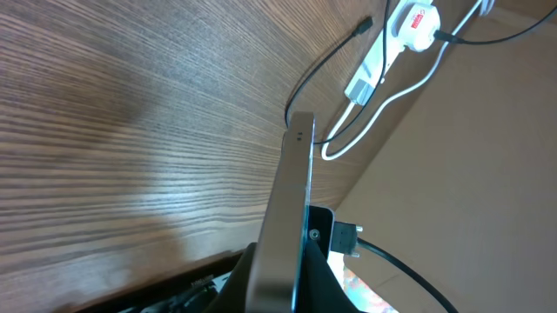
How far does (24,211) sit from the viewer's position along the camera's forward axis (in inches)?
7.54

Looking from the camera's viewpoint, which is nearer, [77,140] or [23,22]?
[23,22]

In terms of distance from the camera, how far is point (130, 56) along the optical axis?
18.1cm

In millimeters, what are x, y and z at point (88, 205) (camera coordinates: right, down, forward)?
(-153, 39, 224)

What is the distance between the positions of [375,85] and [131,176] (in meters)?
0.352

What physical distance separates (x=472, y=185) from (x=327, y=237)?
2.146ft

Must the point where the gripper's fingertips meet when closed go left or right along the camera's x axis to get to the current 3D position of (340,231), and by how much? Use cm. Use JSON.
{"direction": "right", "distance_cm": 4.6}

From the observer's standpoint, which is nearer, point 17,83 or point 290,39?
point 17,83

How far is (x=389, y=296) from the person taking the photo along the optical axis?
77.1 cm

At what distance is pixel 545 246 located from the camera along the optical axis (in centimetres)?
61.2

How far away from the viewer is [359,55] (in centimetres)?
39.3

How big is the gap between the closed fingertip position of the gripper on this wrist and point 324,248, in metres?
0.111

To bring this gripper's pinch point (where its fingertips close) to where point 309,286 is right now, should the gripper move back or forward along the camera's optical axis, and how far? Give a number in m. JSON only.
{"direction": "back", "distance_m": 0.029}

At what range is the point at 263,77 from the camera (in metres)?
0.283

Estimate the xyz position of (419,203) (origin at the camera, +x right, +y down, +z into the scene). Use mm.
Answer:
(372, 123, 742)

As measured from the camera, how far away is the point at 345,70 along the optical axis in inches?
15.37

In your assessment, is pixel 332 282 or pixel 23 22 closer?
pixel 332 282

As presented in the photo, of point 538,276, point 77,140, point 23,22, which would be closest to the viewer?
point 23,22

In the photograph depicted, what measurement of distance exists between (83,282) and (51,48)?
22.9 centimetres

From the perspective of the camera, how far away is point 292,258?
6.6cm

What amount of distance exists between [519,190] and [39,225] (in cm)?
84.4

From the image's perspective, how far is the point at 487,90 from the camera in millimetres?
683

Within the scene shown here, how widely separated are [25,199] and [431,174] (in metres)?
0.786

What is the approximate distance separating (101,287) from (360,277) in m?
0.703

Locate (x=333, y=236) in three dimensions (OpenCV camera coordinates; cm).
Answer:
(4.0, 5.7, 20.5)

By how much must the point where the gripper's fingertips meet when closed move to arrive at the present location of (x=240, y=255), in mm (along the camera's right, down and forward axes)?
(-70, 148, 427)

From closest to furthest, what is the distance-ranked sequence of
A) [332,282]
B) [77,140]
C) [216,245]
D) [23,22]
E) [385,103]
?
1. [332,282]
2. [23,22]
3. [77,140]
4. [216,245]
5. [385,103]
